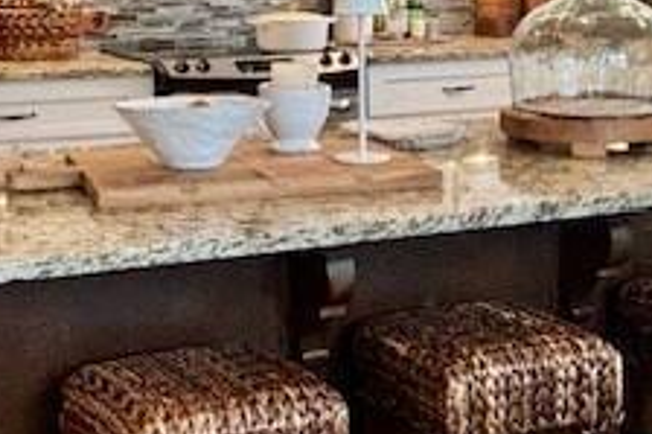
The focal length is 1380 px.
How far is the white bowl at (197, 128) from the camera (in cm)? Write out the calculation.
Endpoints: (116, 109), (262, 106)
Actual size ≈ 25.6 cm
Apparent size = √((262 − 116)² + (109 − 106)²) = 146 px
Distance = focal length × actual size ÷ apparent size = 1380 × 25.6 ÷ 146 = 242.0 cm
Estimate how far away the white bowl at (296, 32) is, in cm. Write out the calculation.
Endpoints: (252, 32), (330, 32)
Actual size ≈ 23.1 cm
Apparent size = 330 − 252 = 78 px
Distance = focal length × actual size ÷ apparent size = 1380 × 23.1 ÷ 78 = 408.7 cm
